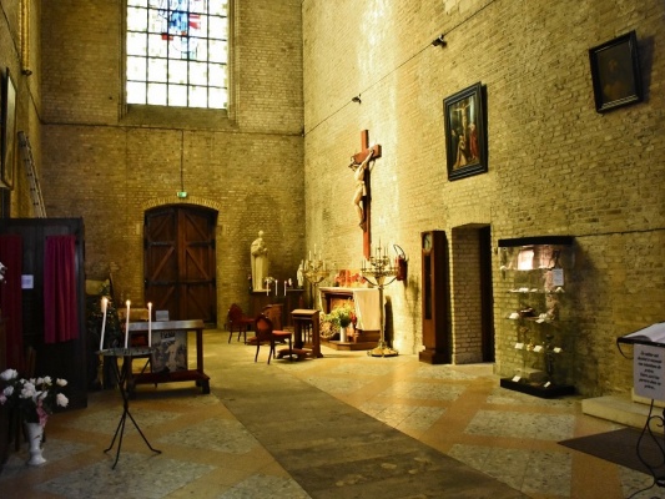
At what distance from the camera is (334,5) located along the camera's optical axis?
46.8ft

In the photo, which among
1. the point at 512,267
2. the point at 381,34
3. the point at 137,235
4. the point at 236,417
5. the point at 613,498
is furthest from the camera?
the point at 137,235

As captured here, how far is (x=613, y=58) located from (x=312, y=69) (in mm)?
10417

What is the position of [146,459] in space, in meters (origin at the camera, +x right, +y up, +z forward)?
(-1.51, -1.71, 4.90)

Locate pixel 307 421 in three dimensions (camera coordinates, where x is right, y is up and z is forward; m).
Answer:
(-0.25, -1.73, 6.09)

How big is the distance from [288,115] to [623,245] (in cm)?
1152

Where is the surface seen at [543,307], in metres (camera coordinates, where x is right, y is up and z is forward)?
(2.59, -0.71, 7.50)

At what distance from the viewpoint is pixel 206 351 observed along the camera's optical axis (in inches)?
453

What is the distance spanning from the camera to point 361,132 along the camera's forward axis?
12.6 metres

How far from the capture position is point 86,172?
1469 centimetres

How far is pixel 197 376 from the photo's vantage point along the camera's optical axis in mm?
7515

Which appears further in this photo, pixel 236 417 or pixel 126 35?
pixel 126 35

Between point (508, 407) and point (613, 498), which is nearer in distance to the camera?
point (613, 498)

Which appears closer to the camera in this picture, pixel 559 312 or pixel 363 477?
pixel 363 477

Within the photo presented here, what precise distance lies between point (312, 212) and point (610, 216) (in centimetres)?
990

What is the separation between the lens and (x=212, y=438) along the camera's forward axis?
5489mm

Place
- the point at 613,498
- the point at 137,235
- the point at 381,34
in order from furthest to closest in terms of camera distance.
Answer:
the point at 137,235, the point at 381,34, the point at 613,498

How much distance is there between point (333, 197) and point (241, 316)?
361 centimetres

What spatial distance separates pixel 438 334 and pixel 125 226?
29.2 ft

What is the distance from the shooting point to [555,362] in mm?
7314

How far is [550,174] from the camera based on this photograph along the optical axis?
7.42 m

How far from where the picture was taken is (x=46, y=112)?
14513 millimetres

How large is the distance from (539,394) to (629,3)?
434 cm
